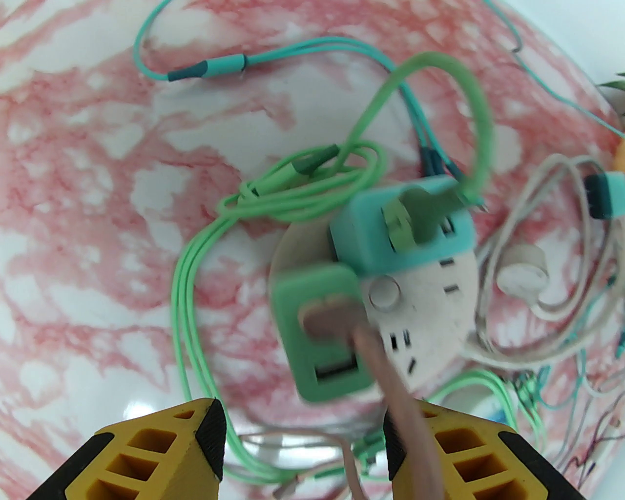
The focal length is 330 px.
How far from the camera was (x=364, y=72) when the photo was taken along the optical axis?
0.168 meters

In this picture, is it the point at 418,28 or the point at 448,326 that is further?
the point at 418,28

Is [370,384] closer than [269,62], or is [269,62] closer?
[370,384]

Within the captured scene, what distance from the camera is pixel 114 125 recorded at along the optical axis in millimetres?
146

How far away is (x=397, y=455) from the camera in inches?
2.94

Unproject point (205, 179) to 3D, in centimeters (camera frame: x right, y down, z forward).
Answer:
(-4.8, -3.6, 15.5)

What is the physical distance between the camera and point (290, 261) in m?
0.135

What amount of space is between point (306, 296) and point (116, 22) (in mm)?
206

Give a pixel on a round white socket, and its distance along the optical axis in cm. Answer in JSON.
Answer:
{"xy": [429, 293], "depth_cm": 14.0}

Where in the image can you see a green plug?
[322,337]

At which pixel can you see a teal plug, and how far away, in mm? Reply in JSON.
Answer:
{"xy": [362, 236], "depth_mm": 91}

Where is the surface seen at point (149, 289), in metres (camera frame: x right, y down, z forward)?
(-0.077, 0.019, 0.152)

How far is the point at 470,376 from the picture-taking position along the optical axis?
15.9 centimetres

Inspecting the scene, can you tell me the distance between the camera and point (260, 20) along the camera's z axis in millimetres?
157

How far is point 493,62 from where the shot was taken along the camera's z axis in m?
0.185

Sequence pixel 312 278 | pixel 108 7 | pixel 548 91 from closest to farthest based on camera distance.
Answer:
pixel 312 278
pixel 108 7
pixel 548 91

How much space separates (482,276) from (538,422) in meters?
0.158

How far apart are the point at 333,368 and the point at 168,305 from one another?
0.100 meters

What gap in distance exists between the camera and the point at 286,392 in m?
0.165

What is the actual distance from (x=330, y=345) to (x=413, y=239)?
0.037m
